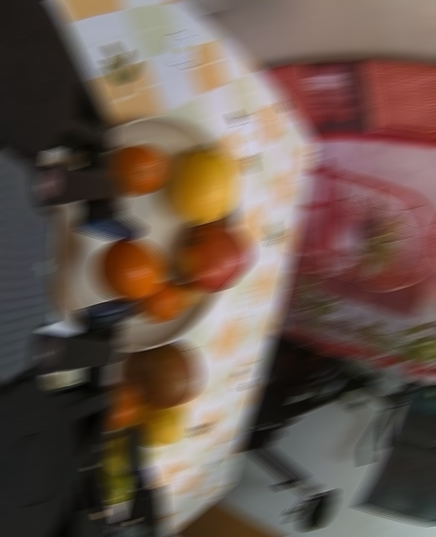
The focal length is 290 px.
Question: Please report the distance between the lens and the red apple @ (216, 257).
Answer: ~24.4 centimeters

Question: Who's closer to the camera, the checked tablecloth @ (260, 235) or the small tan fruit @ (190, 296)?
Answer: the small tan fruit

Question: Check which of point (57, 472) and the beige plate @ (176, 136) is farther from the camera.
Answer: the beige plate @ (176, 136)

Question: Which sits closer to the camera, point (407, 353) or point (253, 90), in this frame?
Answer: point (253, 90)

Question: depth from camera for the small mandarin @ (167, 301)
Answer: ~23.7 centimeters

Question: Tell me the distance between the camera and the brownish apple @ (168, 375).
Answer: ~23.3 centimeters

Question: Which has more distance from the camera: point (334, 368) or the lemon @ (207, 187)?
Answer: point (334, 368)

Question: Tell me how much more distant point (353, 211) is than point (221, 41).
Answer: ~52.8 centimeters

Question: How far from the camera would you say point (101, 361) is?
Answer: ~8.8 centimeters

